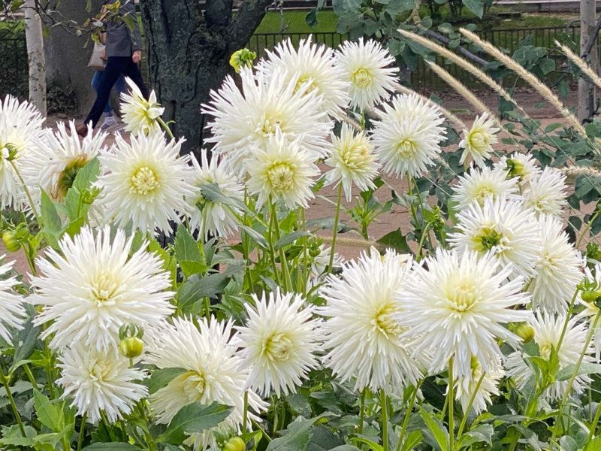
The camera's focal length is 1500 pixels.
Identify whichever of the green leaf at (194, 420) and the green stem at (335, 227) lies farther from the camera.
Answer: green stem
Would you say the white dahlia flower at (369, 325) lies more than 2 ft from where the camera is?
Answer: Yes
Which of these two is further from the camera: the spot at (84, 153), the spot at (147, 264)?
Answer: spot at (84, 153)
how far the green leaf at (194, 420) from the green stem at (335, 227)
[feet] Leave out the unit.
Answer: 1.8
